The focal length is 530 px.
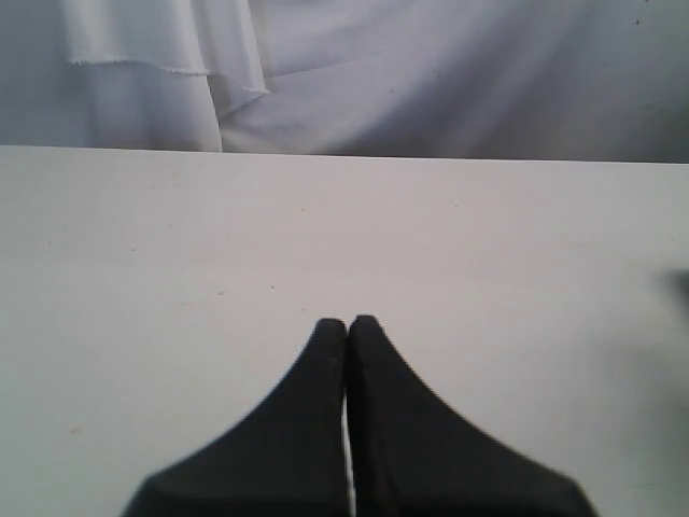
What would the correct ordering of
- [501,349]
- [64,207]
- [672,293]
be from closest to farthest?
[501,349] → [672,293] → [64,207]

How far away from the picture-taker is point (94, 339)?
1.299 ft

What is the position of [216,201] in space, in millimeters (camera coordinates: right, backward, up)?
(-137, -578, 36)

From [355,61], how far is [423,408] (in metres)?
0.813

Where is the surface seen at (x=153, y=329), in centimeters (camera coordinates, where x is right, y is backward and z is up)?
(-14.4, -40.6, -7.2)

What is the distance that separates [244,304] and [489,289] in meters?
0.203

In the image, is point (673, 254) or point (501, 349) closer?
point (501, 349)

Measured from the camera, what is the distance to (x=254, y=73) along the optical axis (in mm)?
856

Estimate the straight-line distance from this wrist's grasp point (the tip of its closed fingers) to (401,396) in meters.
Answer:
0.039

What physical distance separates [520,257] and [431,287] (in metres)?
0.098

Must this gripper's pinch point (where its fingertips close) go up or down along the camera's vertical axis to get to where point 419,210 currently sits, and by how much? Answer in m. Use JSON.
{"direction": "up", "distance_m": 0.057}

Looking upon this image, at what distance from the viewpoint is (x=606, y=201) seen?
57.4 cm

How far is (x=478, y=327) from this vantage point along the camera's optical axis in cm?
40.5

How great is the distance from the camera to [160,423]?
332mm

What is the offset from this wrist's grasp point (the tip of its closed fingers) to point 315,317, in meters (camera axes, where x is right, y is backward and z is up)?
(-0.023, -0.296, -0.033)

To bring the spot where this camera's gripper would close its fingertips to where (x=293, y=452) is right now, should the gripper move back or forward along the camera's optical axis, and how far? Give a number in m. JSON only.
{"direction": "back", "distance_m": 0.056}

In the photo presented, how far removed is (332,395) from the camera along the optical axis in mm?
82

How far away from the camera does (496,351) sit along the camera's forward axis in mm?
384

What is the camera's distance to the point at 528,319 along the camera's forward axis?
0.414 meters

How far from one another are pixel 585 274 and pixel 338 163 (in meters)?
0.321

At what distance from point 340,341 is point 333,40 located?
0.792 metres

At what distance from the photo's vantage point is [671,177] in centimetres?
62.4

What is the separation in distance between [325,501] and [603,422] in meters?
0.338

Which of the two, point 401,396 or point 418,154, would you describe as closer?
point 401,396

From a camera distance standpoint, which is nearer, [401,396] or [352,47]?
[401,396]

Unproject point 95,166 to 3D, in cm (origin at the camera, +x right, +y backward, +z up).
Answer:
(-30.5, -65.9, 8.4)

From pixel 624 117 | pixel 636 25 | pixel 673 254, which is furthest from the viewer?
pixel 624 117
